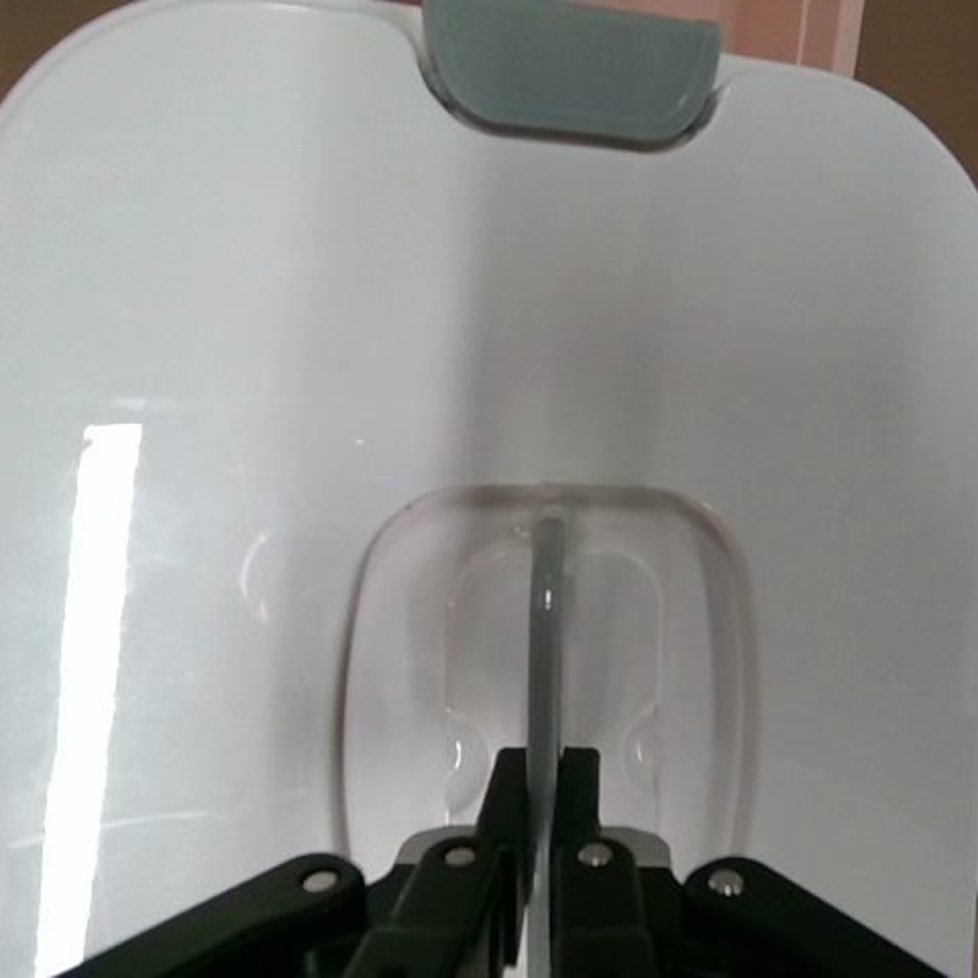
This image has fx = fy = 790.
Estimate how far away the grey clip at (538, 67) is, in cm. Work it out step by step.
Real size: about 6.7 cm
Edges: (424, 52), (713, 90)
Size in pixels = sqrt((713 - 424)^2 + (90 - 52)^2) = 291 px
Depth = focal length * real size / size in pixels = 790 * 6.7 / 291 = 18.2 cm
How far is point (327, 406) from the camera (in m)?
0.180
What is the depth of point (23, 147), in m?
0.159
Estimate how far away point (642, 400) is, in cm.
19.6
